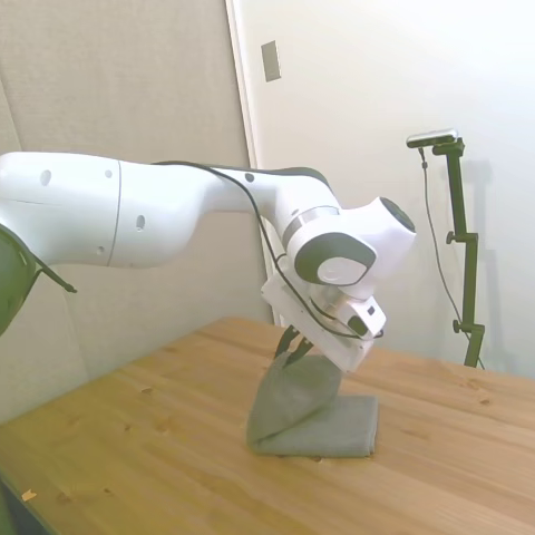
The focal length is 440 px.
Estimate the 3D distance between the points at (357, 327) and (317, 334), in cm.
8.1
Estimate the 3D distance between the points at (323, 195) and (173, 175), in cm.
20.7
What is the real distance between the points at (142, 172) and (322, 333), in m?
0.381
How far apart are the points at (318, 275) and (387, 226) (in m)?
0.110
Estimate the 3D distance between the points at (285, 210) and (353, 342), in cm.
23.3
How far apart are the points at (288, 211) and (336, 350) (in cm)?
24.4
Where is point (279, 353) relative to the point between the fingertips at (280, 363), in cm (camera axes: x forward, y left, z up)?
-2.0, 0.1, 2.2
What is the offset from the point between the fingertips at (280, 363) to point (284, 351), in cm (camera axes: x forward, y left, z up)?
-2.7, -0.8, 2.7
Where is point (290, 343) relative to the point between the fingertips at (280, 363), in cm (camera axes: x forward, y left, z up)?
-3.8, -1.8, 4.2
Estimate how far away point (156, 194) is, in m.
0.418
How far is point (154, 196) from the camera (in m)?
0.416
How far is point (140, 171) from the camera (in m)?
0.424
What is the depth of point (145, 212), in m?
0.410
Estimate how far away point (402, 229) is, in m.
0.567
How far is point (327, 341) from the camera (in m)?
0.688
